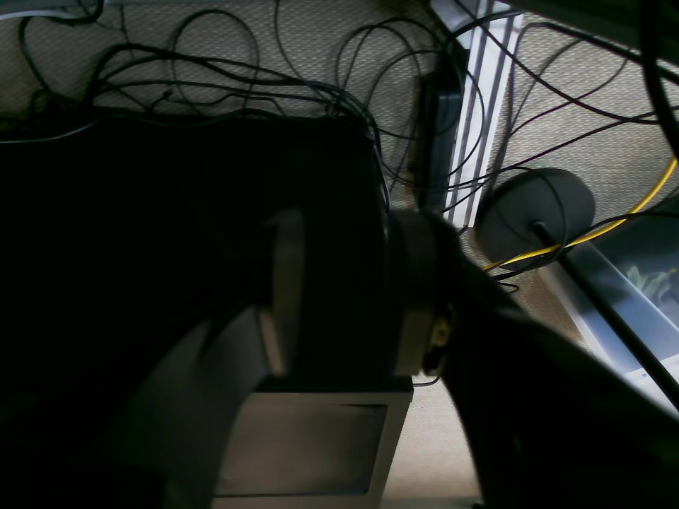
<question>Along the viewing direction, how far away is the dark box at <142, 233>, in cm?</question>
<answer>roughly 32.7 centimeters</answer>
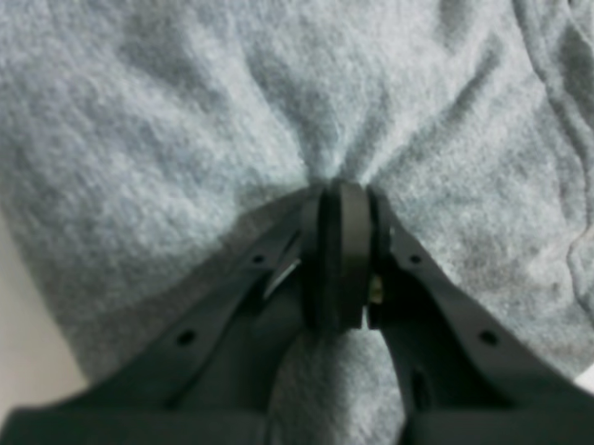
<question>Along the viewing direction, how far away is the t-shirt at <249, 112>, in cm?</question>
<answer>roughly 11.3 centimeters</answer>
